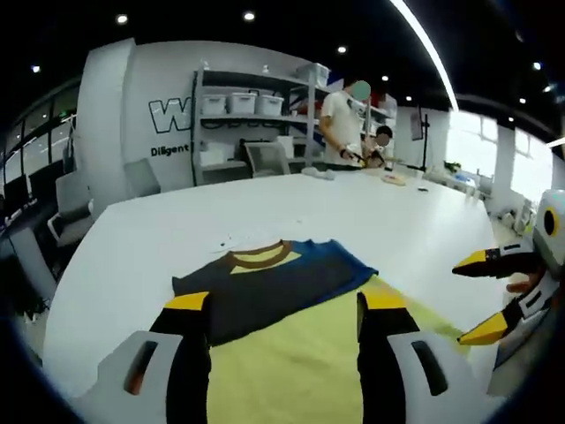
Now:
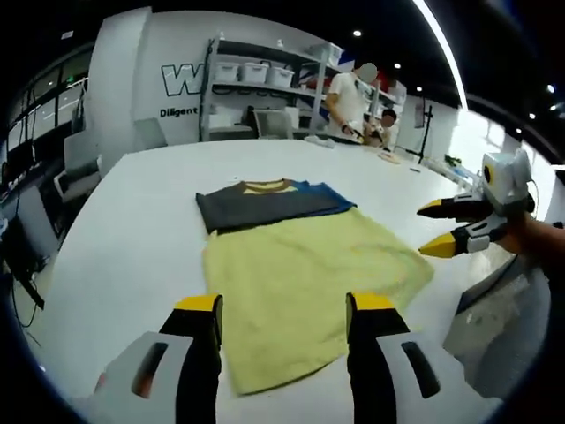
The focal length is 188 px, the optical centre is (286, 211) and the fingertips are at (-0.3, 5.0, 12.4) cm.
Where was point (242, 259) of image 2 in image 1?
[234, 386]
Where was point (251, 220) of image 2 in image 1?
[242, 325]
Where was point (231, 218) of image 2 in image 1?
[216, 324]
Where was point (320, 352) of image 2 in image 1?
out of view
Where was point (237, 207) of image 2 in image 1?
[224, 301]
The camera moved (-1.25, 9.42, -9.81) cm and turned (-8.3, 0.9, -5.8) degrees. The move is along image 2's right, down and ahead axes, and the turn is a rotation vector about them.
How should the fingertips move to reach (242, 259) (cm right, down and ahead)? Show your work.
Match in image 1: (234, 386)
Lens distortion: too large to triangulate
Depth by eye ≈ 24.9 cm
Right of the camera ≈ -6.2 cm
Down from the camera ≈ 6.6 cm
Offset = (right, down, depth) - fingertips = (-6.2, 6.6, 24.9) - (-0.3, 5.0, 12.4) = (-5.9, 1.6, 12.5) cm
Between the fingers? no
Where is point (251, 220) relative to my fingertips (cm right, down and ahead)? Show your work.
Match in image 1: (242, 325)
Lens distortion: too large to triangulate
Depth by eye ≈ 32.4 cm
Right of the camera ≈ -6.2 cm
Down from the camera ≈ 1.5 cm
Offset = (right, down, depth) - fingertips = (-6.2, 1.5, 32.4) - (-0.3, 5.0, 12.4) = (-5.9, -3.5, 20.0) cm
Between the fingers? no
